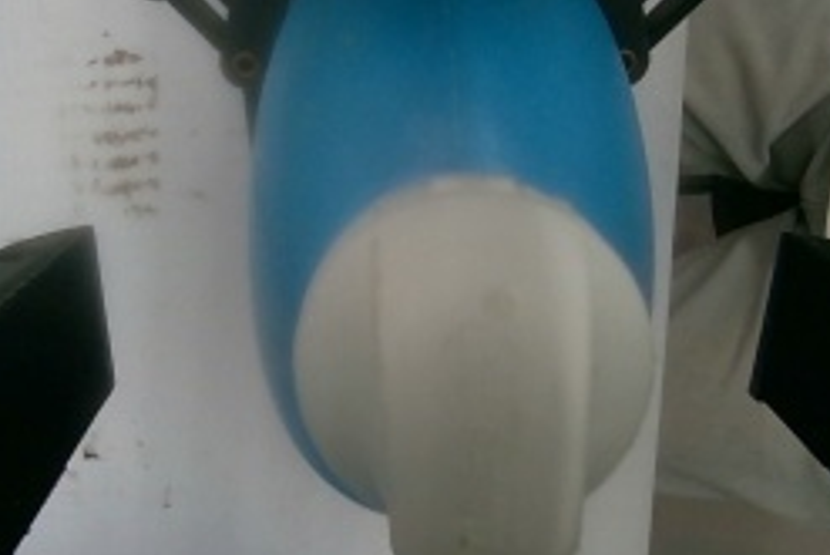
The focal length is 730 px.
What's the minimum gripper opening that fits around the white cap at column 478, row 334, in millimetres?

28 millimetres

